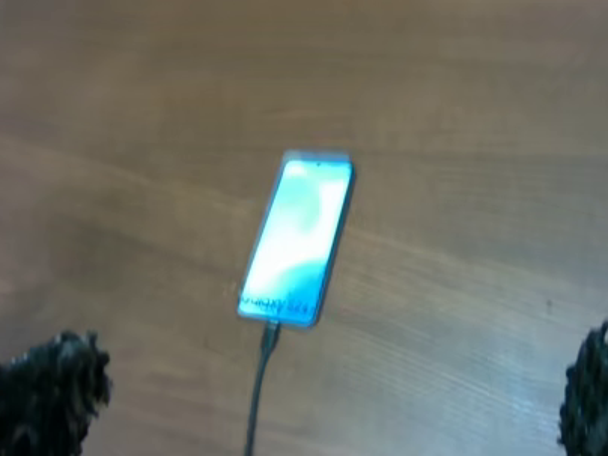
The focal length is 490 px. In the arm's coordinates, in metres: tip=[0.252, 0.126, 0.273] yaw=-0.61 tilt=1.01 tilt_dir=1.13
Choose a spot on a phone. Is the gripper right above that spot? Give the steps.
Phone: at (291, 262)
Going straight down, the gripper lands at: (452, 451)
Gap right in the image: about -0.124 m
Gap up in the image: about 0.149 m
Image right, in the arm's axes = (cos(yaw), sin(yaw)) = (cos(-0.61), sin(-0.61)) = (0.820, -0.573)
Image up, in the arm's axes = (-sin(yaw), cos(yaw)) = (0.573, 0.820)
Move = gap right * image right + gap up * image up = -0.124 * (0.820, -0.573) + 0.149 * (0.573, 0.820) = (-0.016, 0.193) m
Target = tip + move = (0.252, 0.126) + (-0.016, 0.193) = (0.236, 0.319) m
Length of the move = sqrt((-0.016)^2 + 0.193^2) = 0.194 m
Lined up (within 0.02 m)? 0.194 >= 0.02, so no
